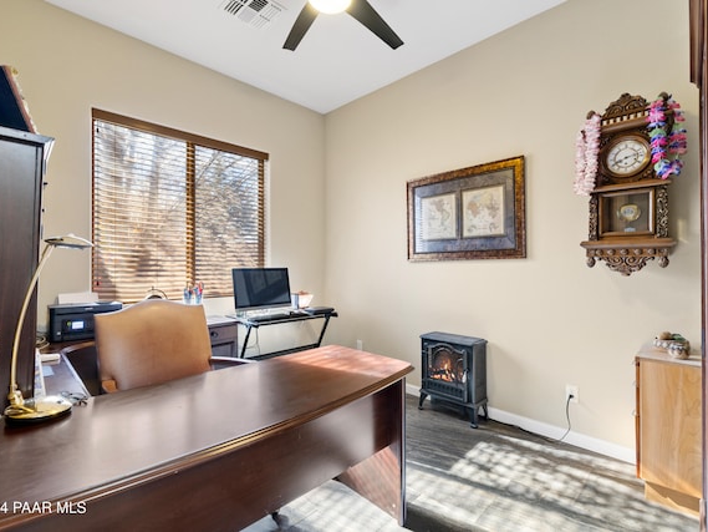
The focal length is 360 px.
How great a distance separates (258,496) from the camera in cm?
114

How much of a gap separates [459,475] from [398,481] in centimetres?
62

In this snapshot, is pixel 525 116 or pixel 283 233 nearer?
pixel 525 116

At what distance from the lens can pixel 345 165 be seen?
4214 mm

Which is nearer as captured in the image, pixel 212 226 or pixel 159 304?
pixel 159 304

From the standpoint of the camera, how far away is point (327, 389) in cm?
134

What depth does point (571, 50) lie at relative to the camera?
2.51 meters

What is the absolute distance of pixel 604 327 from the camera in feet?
7.77

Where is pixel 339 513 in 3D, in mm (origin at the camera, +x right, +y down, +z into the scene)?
(-74, 1259, 1834)

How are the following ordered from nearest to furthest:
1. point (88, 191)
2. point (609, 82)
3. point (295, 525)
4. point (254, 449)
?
1. point (254, 449)
2. point (295, 525)
3. point (609, 82)
4. point (88, 191)

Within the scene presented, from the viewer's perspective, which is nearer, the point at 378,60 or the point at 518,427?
the point at 518,427

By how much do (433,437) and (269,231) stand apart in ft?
8.52

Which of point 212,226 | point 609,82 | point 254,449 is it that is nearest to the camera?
point 254,449

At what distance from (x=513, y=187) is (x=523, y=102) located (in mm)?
647

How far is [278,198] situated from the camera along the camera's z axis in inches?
158

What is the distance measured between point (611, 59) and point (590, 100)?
262 mm

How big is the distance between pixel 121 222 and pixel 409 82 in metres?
2.92

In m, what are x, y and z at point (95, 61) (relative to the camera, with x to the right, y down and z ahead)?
(-2.02, -1.59, 2.86)

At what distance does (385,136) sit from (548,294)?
7.32 ft

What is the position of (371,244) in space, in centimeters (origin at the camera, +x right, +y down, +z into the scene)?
(19, -23, 391)

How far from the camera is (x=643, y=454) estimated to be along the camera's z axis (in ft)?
6.11

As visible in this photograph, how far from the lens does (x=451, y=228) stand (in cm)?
320

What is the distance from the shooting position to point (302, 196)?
425 cm
